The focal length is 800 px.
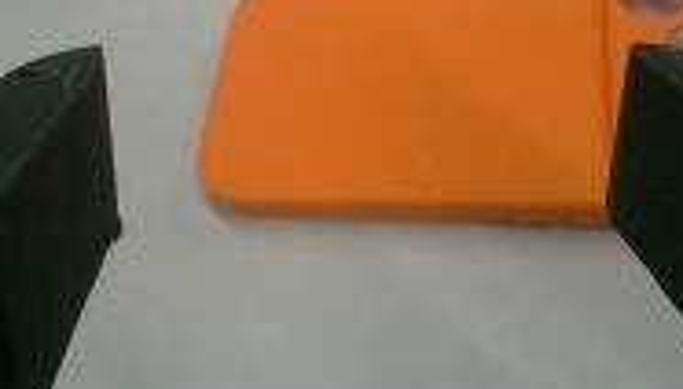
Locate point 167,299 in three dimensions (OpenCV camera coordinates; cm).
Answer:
(-4.6, 2.7, 21.2)

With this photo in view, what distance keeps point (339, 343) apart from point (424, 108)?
63 mm

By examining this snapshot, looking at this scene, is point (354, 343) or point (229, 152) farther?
point (229, 152)

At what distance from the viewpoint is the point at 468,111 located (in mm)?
203

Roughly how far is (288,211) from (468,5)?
0.07 meters

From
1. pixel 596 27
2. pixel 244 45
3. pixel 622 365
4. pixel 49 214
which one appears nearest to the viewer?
pixel 49 214

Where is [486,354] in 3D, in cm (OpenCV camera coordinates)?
(3.3, 3.6, 18.7)

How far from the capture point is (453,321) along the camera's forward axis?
192 millimetres

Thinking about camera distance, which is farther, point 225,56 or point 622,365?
point 225,56

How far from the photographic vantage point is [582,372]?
180mm

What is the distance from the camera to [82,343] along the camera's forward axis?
0.697 feet

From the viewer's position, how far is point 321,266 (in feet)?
0.68

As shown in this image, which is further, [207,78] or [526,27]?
[207,78]

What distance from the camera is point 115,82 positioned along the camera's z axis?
0.25 metres

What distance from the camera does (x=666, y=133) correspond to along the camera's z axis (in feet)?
0.31

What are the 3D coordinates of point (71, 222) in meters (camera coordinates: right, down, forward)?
(-0.030, 0.003, 0.088)

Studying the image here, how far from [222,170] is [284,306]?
0.130 feet

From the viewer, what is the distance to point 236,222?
0.715 feet

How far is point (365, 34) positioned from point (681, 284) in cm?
14.3

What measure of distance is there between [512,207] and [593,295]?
0.087 feet

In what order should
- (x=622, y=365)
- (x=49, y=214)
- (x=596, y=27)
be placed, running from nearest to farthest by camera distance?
(x=49, y=214) < (x=622, y=365) < (x=596, y=27)

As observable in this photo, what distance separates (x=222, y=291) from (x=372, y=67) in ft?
0.24

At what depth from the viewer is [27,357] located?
0.254 feet
